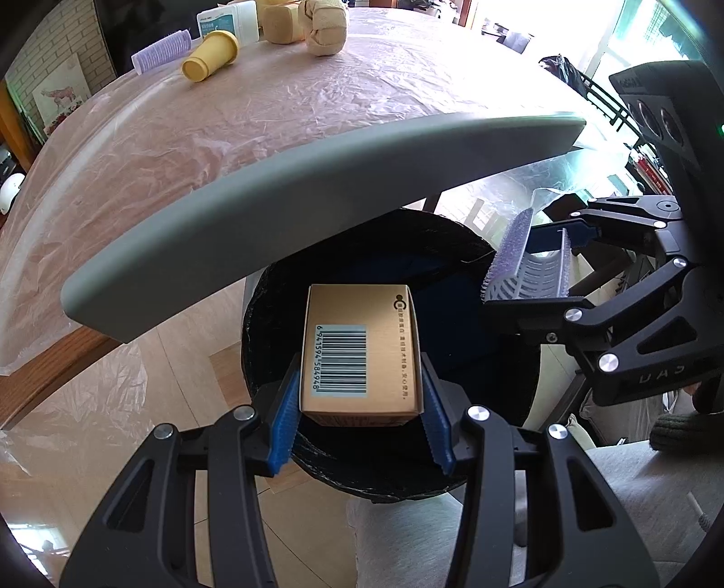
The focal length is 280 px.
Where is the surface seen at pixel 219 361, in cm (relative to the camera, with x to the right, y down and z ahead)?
(-24.6, 11.6, 43.9)

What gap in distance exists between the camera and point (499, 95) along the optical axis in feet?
0.464

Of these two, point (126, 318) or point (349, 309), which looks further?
point (349, 309)

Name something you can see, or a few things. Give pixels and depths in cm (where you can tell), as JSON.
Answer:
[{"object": "yellow cup", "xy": [211, 56]}, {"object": "tan cardboard box", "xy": [359, 348], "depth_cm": 10.4}, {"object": "white packet", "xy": [226, 23]}, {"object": "black-lined trash bin", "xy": [271, 343], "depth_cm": 19.6}, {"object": "roller", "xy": [527, 263]}]

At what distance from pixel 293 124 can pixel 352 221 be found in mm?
56

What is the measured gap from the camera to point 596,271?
54.1 centimetres

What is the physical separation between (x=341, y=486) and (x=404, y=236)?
205 millimetres

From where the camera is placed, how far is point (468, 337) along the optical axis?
24.5 centimetres

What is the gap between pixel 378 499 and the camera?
14.3 centimetres

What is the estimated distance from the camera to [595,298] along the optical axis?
998 mm

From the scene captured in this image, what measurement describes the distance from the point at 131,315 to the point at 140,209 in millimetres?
46

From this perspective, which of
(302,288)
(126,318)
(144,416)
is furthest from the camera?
(144,416)

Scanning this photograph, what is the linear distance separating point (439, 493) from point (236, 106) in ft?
0.856

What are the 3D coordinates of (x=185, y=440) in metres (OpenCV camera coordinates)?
(-0.053, 0.044, 0.064)

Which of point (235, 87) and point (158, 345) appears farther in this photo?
point (158, 345)

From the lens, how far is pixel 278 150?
0.320 feet

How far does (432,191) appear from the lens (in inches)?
4.35

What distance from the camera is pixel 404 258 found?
0.253 m
